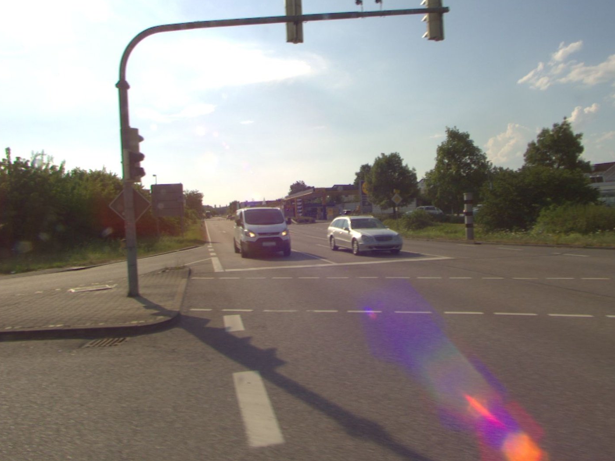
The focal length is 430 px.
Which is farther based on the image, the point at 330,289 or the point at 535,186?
the point at 535,186

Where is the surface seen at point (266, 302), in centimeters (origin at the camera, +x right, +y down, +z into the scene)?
(-75, 127, 785)

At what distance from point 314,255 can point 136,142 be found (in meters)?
9.51

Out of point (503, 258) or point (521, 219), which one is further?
point (521, 219)

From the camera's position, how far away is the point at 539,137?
3711cm

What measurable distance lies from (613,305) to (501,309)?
192 centimetres

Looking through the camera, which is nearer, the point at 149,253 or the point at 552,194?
the point at 149,253

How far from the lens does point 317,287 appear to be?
31.1 feet

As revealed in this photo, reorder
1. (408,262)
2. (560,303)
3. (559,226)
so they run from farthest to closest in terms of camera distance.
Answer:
1. (559,226)
2. (408,262)
3. (560,303)

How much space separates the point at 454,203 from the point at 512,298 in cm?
3743

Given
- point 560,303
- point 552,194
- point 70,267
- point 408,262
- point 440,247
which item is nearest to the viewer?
point 560,303

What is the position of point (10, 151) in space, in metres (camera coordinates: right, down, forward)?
(-16.24, -4.17, 23.42)

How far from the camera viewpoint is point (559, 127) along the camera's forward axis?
35.6m

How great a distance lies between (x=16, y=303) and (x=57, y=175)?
18.8 metres

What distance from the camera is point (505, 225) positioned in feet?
84.8

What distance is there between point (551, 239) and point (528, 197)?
713cm

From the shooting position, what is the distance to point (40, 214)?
78.0 feet

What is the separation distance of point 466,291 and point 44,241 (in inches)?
916

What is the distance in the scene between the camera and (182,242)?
29.4 m

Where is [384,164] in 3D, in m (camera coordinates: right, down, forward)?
(9.06, -7.49, 50.88)

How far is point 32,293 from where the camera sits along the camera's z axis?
381 inches

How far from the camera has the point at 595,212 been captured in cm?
2099

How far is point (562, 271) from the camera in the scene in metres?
11.1
